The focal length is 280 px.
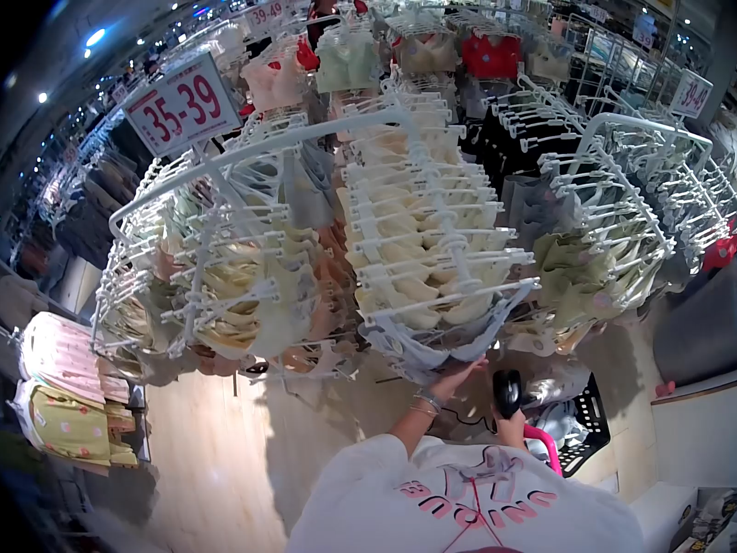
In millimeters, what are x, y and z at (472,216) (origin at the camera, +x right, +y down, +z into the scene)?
(194, -114, 502)

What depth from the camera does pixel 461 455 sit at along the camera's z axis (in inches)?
16.56

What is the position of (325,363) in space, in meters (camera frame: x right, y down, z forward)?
(-0.126, 0.250, 0.786)

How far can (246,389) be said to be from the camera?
1.504 metres

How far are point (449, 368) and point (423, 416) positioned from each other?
0.388ft

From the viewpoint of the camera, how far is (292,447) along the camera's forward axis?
1.327 m

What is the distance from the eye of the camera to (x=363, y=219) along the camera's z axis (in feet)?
1.526

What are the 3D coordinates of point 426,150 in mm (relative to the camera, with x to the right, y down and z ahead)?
(97, -222, 454)

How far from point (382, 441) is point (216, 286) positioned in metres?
0.504

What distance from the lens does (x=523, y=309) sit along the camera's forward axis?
991 mm

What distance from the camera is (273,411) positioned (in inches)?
56.87

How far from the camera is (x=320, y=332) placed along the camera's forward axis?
32.90 inches

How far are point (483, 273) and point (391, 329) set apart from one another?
200 millimetres

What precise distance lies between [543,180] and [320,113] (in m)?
1.432

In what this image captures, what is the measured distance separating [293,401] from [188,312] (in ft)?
4.166

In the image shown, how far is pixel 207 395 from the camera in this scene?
5.038ft

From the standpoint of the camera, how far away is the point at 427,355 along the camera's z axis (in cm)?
47.1

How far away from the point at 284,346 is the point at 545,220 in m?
0.620
